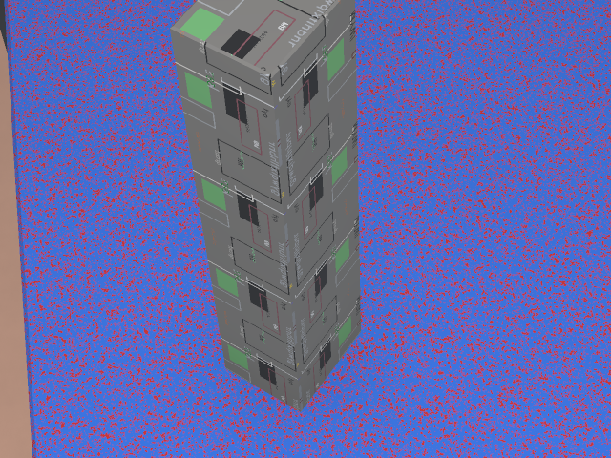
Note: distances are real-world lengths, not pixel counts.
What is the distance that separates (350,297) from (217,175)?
111 millimetres

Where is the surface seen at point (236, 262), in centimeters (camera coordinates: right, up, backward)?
(-2.4, -1.2, -53.5)

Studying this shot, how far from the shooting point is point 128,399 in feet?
1.987

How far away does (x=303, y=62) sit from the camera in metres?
0.448

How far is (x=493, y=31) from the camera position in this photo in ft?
2.333

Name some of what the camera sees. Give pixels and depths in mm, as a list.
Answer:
- box [276, 181]: 476 mm

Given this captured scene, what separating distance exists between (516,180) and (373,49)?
0.325 ft

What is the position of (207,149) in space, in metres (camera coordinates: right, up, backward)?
(-0.031, 0.026, -0.487)

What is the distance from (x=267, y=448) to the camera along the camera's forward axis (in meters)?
0.590

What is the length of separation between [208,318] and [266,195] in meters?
0.151

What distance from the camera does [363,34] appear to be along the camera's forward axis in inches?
28.08

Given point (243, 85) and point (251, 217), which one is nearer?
point (243, 85)

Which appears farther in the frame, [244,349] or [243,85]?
[244,349]

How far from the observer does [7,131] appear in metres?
1.562

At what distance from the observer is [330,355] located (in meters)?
0.598

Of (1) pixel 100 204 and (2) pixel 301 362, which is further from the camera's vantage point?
(1) pixel 100 204

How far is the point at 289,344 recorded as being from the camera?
55.8cm
